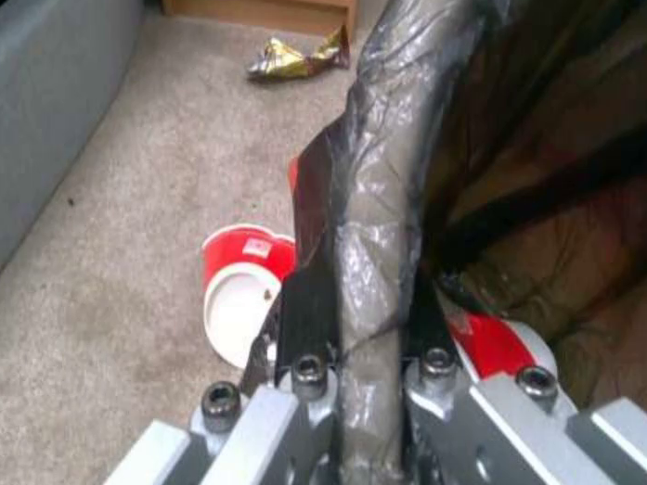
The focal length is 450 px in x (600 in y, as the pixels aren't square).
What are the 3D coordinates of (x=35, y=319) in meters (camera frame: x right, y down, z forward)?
(-0.332, 0.066, 0.511)

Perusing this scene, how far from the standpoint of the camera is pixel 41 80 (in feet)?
1.831

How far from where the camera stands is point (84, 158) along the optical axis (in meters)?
0.672

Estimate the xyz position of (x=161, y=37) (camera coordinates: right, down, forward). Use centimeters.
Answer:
(-32.0, -30.5, 88.9)

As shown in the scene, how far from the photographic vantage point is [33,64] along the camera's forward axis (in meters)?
0.539

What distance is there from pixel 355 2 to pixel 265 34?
0.625 feet

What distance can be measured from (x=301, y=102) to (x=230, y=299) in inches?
15.95

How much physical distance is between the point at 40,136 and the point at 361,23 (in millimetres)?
654

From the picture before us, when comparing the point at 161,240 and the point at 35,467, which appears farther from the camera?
the point at 161,240

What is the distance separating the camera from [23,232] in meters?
0.565

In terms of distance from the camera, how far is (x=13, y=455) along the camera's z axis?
0.424 metres

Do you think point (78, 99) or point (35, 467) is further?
point (78, 99)

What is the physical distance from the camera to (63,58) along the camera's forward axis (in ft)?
1.957

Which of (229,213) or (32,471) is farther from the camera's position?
(229,213)

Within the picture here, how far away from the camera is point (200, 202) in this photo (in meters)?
0.641

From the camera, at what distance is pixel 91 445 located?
0.439 m

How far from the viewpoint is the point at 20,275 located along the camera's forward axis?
0.541 meters

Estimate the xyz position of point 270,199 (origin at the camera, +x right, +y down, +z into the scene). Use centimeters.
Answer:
(-7.7, -4.6, 65.4)

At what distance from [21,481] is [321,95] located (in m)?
0.614

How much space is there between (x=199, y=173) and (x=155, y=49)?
0.305 m

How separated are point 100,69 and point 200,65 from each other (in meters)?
0.192
